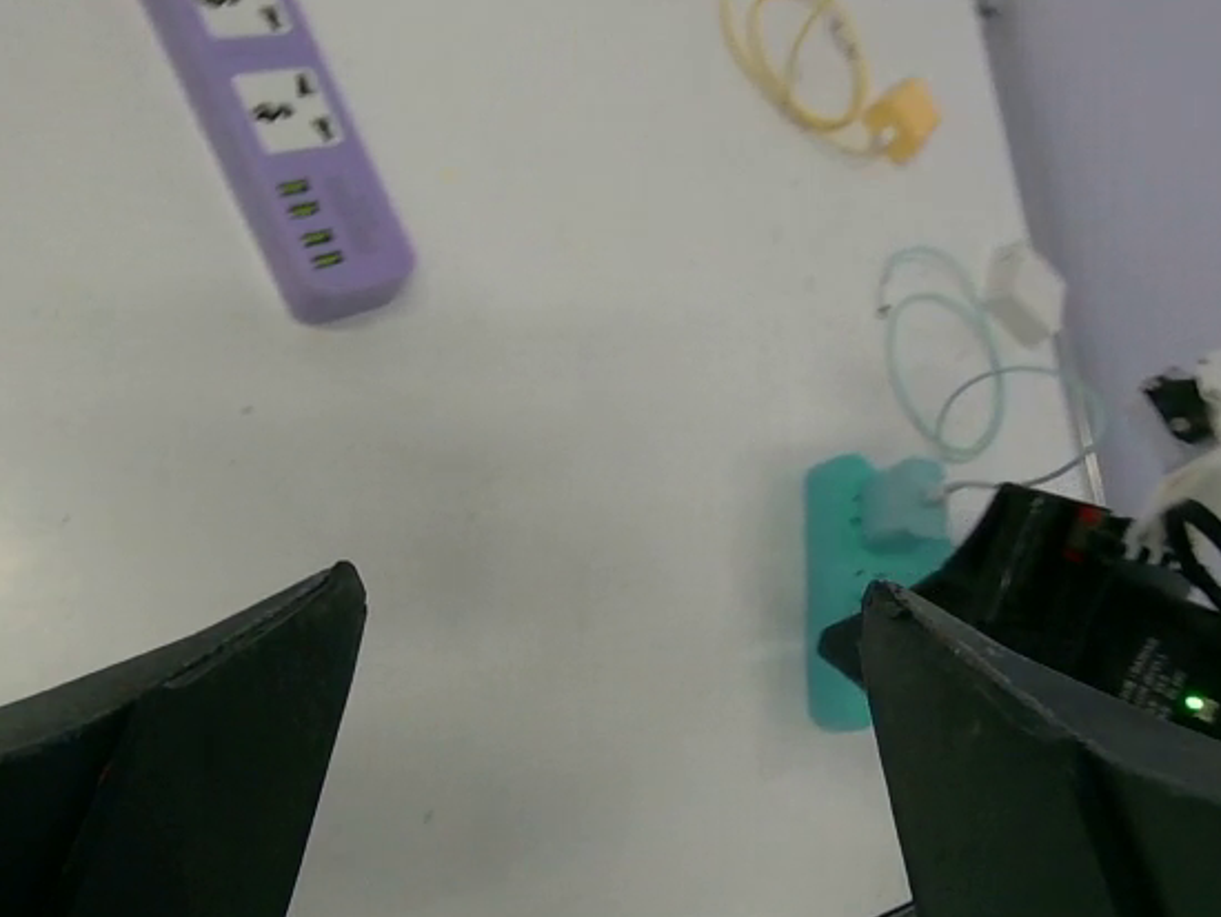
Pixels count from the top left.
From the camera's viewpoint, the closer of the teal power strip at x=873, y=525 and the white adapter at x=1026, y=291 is the teal power strip.
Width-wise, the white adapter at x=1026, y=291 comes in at 0.070 m.
